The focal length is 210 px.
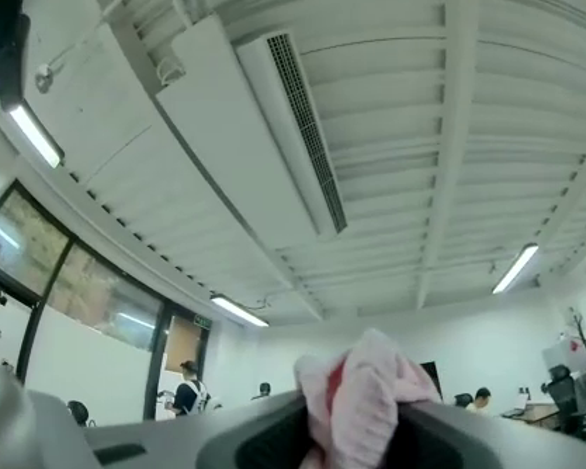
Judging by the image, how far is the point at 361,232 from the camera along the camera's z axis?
220.8 centimetres

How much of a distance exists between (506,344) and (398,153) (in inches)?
141.48

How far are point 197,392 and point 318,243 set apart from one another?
2.41 meters

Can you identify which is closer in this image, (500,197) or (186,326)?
(500,197)

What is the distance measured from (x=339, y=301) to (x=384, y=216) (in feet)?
6.74

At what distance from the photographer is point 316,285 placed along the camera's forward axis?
3130 mm

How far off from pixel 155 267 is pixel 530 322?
19.869 feet

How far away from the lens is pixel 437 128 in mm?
1293

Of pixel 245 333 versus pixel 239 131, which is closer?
pixel 239 131

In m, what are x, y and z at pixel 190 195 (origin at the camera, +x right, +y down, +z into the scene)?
(-0.976, -0.381, 2.065)

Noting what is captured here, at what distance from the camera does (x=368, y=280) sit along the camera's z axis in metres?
2.86

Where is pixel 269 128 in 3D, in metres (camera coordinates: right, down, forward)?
(-0.153, -0.609, 1.235)

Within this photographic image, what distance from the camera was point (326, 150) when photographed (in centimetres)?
134.2

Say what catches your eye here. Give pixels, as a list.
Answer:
- pink cloth [349,426]

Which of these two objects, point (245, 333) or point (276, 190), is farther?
point (245, 333)

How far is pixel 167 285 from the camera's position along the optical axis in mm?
3040

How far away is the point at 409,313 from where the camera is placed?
3.18 m

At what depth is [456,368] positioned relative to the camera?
7.366ft
